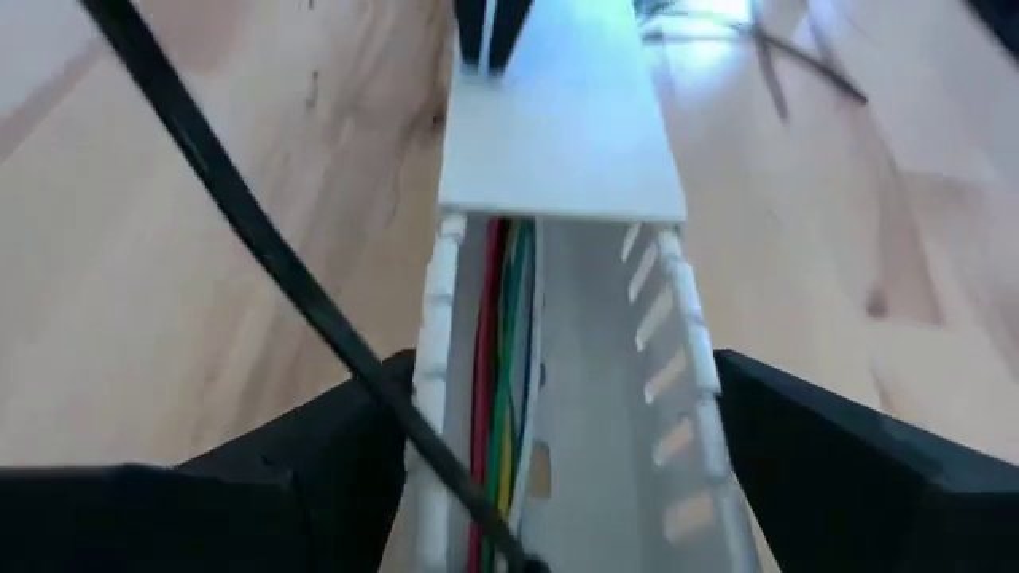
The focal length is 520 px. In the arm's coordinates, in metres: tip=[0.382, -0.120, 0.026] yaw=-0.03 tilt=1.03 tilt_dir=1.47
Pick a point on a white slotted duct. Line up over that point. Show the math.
White slotted duct: at (605, 397)
Where the gripper would land: (545, 422)
Error right in the image ≈ 0.016 m
Error up in the image ≈ 0.007 m
Image right, in the arm's axes = (cos(yaw), sin(yaw)) = (cos(-0.03), sin(-0.03)) = (1.000, -0.030)
Image up, in the arm's axes = (-sin(yaw), cos(yaw)) = (0.030, 1.000)
Move = error right · image right + error up · image up = 0.016 · (1.000, -0.030) + 0.007 · (0.030, 1.000) = (0.016, 0.007) m
Goal = tip + move = (0.382, -0.120) + (0.016, 0.007) = (0.398, -0.113) m
Distance to move = √(0.016² + 0.007²) = 0.017 m
Already lined up (within 0.02 m)? 0.017 < 0.02, so yes
